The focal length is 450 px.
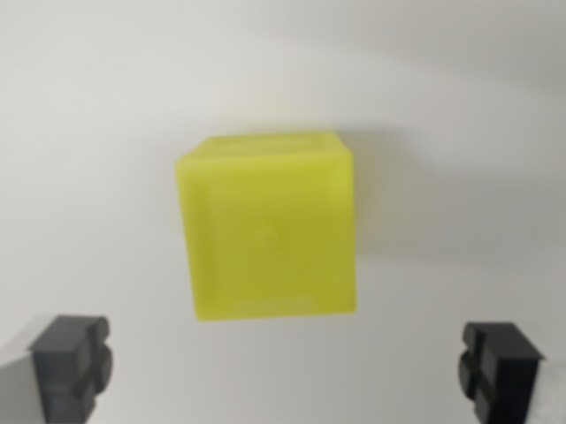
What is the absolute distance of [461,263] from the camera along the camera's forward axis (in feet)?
0.657

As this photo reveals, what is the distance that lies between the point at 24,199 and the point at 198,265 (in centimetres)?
10.1

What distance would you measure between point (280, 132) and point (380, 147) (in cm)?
4.2

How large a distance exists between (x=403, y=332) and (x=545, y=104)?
11.5 centimetres

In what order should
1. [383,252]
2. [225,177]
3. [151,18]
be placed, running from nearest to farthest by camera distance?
[225,177], [151,18], [383,252]

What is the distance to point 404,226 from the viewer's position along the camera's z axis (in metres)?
0.196

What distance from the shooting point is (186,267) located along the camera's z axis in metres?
0.203

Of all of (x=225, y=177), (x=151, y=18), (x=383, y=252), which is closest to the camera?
(x=225, y=177)

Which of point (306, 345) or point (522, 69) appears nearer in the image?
point (522, 69)

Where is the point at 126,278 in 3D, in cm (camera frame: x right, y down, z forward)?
(-7.5, 3.0, 20.5)

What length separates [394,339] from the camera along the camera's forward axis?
0.211 m

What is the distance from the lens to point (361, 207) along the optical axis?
19.3 centimetres

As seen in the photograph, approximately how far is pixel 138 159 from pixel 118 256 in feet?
0.151

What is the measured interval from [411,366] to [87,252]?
159mm

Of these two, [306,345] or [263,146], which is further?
[306,345]

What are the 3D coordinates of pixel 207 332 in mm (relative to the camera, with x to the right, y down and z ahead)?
(-39, 56, 212)

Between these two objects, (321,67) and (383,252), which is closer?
(321,67)

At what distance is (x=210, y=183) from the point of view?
13.8cm

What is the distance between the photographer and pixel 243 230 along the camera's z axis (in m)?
0.142

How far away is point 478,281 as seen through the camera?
0.664ft

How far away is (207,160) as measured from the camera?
0.137 metres

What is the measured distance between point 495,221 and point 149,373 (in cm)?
17.5

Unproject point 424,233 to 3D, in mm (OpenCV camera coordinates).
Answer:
(59, 9, 197)
